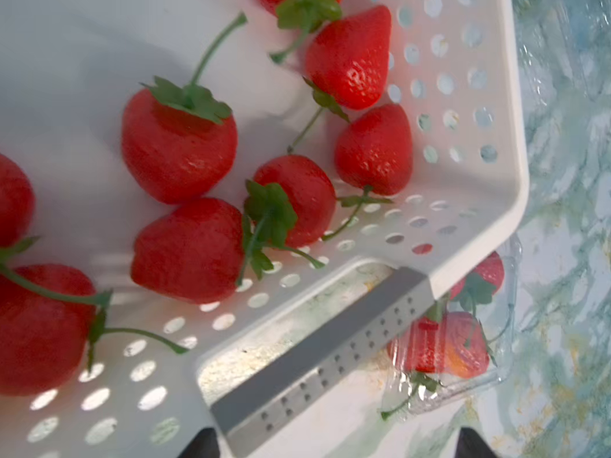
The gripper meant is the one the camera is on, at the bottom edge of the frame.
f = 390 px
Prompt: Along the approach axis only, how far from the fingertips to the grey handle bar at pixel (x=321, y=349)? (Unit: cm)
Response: 3.1

